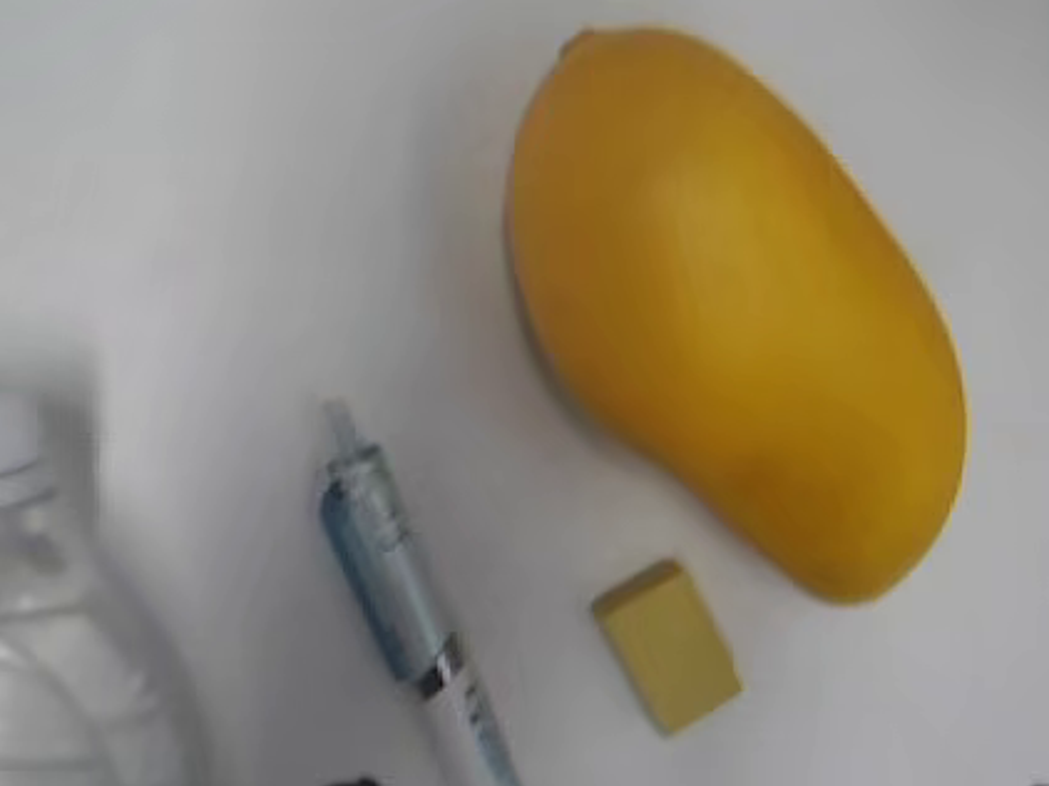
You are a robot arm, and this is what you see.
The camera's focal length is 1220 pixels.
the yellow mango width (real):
6 cm.
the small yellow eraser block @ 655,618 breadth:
2 cm.
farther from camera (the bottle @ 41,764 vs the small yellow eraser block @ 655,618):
The small yellow eraser block.
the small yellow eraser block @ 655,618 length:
3 cm.
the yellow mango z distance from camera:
21 cm.
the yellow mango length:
11 cm.
